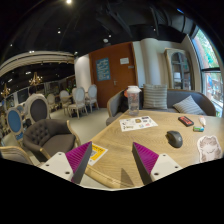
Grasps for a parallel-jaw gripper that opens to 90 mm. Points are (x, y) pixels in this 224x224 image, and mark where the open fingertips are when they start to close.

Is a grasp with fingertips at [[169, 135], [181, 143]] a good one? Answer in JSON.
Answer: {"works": false, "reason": "too_narrow"}

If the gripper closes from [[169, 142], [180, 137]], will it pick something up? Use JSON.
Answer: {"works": true}

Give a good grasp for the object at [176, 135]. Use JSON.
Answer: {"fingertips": [[169, 142], [183, 139]]}

